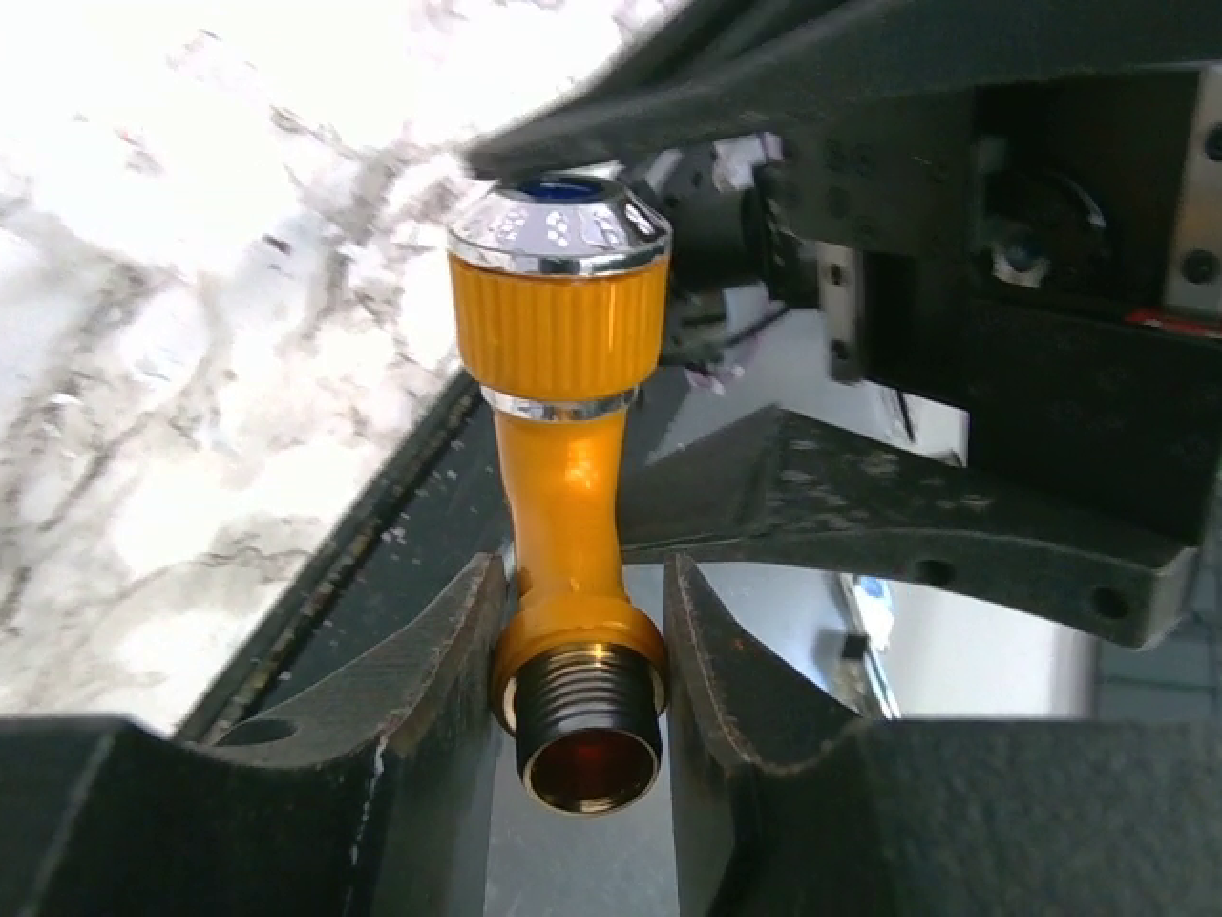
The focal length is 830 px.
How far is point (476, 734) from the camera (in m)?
0.10
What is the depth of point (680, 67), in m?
0.15
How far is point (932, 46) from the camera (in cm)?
12.0
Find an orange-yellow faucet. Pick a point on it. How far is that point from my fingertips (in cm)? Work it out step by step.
Where the fingertips would meet: at (583, 573), depth: about 14.9 cm
Orange-yellow faucet: at (558, 243), depth: about 12.8 cm
Ahead = object depth - fingertip depth = 12.8 - 14.9 = -2.1 cm
Right of the fingertips: about -0.3 cm
Down from the fingertips: about -5.3 cm
Straight-line distance = sqrt(ahead^2 + right^2 + down^2) = sqrt((-2.1)^2 + (-0.3)^2 + (-5.3)^2) = 5.7 cm
